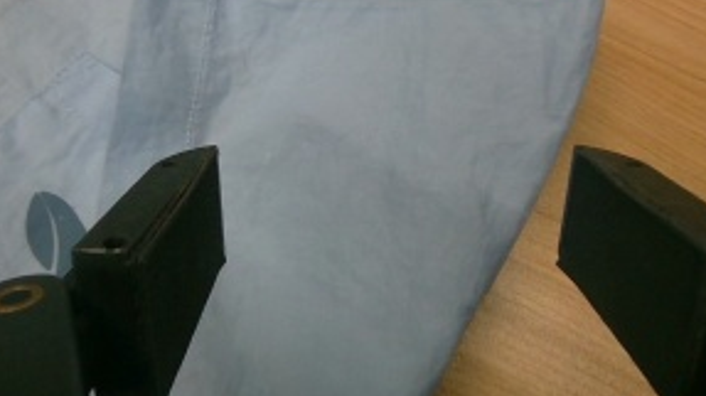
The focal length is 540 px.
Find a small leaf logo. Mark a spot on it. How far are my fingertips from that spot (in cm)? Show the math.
Where the fingertips would meet: pixel (390, 185), depth ≈ 11.2 cm
Small leaf logo: pixel (55, 229), depth ≈ 14.3 cm
Forward = object depth − fingertip depth = 14.3 − 11.2 = 3.1 cm
Right of the fingertips ≈ -8.7 cm
Down from the fingertips ≈ 1.4 cm
Straight-line distance = √(forward² + right² + down²) = √(3.1² + (-8.7)² + 1.4²) = 9.3 cm
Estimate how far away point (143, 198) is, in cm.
7.7
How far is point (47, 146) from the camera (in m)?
0.151
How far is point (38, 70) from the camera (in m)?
0.158
